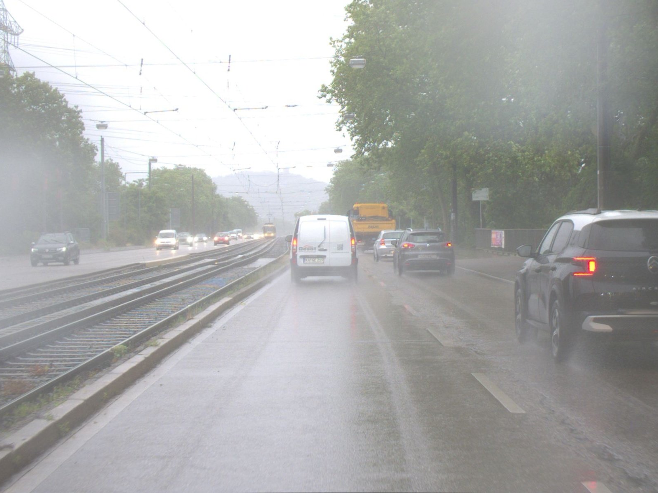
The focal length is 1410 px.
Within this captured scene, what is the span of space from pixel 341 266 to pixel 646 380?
869 inches

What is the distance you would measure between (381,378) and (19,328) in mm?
13136

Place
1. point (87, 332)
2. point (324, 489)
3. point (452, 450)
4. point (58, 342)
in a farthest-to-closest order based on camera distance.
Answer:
point (87, 332) → point (58, 342) → point (452, 450) → point (324, 489)

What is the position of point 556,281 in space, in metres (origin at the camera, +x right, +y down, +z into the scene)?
(2.23, 0.34, 13.77)

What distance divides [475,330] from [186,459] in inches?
439

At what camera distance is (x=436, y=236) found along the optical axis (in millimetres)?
42465

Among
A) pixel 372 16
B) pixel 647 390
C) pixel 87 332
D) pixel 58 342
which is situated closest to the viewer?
pixel 647 390

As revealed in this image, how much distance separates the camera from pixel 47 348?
67.6ft

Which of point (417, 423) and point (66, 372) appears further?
point (66, 372)

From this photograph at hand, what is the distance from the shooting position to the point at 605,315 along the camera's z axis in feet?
44.8

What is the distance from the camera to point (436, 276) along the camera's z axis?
1656 inches

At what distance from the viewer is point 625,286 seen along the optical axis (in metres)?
13.7

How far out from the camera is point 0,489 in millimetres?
7933

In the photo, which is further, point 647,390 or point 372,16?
point 372,16

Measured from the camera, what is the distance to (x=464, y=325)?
21.0 m

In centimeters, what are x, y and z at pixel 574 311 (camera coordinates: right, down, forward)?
(244, 64, 1395)

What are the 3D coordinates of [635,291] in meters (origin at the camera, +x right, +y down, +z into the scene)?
(2.97, 0.43, 13.58)

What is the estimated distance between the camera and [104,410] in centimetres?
1127

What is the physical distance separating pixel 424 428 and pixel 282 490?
8.95 feet

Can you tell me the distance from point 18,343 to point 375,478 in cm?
1403

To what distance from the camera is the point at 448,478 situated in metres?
8.56

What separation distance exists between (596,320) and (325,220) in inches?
869

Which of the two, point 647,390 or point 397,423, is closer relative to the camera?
point 397,423
